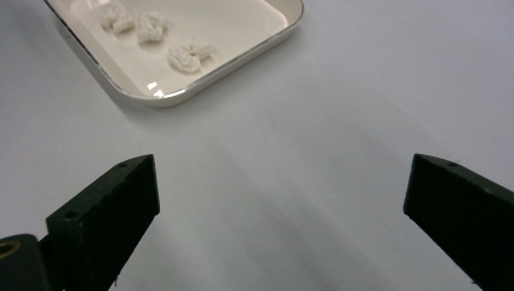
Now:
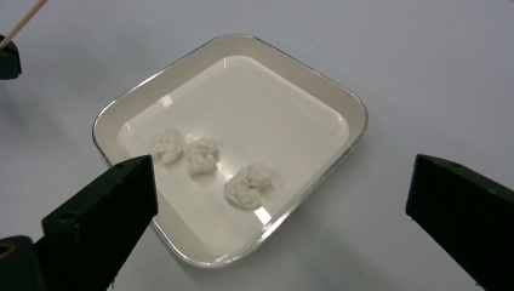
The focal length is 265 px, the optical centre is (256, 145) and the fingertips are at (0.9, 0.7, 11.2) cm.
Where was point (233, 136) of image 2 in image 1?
[183, 18]
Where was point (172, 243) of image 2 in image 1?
[113, 81]
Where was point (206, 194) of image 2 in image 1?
[152, 59]
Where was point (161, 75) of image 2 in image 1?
out of view
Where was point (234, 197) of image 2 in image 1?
[176, 59]
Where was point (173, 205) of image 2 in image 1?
[121, 66]
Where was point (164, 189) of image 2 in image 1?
[112, 53]
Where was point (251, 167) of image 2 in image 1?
[194, 38]
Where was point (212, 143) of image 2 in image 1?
[162, 17]
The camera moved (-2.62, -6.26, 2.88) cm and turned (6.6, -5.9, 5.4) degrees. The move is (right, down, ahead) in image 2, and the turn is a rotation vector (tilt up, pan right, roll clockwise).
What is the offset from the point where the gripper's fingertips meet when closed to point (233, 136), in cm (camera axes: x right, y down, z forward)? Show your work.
In image 1: (183, 18)
Lens distortion: small
Without the rotation = (183, 18) rotated by (-6.6, 5.9, -5.4) degrees = (205, 62)
Disparity in y = 62 − 136 = -74 px
Pixels from centre = 62 − 145 = -83 px
Depth = (focal length × move down − pixels from centre × move ahead) / disparity = (265 × (-6.26) − (-83) × 2.88) / (-74) = (-1658.9 − (-239.04)) / (-74) = -1419.86 / (-74) = 19.2 cm
Right of the camera = (x − centre x) × depth / focal length = (233 − 256) × 19.2 / 265 = -1.7 cm
Down from the camera = (y − centre y) × depth / focal length = (136 − 145) × 19.2 / 265 = -0.7 cm
Offset = (right, down, depth) − fingertips = (-1.7, -0.7, 19.2) − (0.9, 0.7, 11.2) = (-2.6, -1.4, 8.0) cm
Between the fingers? no
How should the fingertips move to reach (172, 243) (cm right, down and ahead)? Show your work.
In image 1: (113, 81)
Lens distortion: small
Without the rotation = (113, 81) rotated by (-6.6, 5.9, -5.4) degrees = (145, 126)
Disparity in y = 126 − 243 = -117 px
Pixels from centre = 126 − 145 = -19 px
Depth = (focal length × move down − pixels from centre × move ahead) / disparity = (265 × (-6.26) − (-19) × 2.88) / (-117) = (-1658.9 − (-54.72)) / (-117) = -1604.18 / (-117) = 13.7 cm
Right of the camera = (x − centre x) × depth / focal length = (172 − 256) × 13.7 / 265 = -4.3 cm
Down from the camera = (y − centre y) × depth / focal length = (243 − 145) × 13.7 / 265 = 5.1 cm
Offset = (right, down, depth) − fingertips = (-4.3, 5.1, 13.7) − (0.9, 0.7, 11.2) = (-5.2, 4.4, 2.5) cm
Between the fingers? no
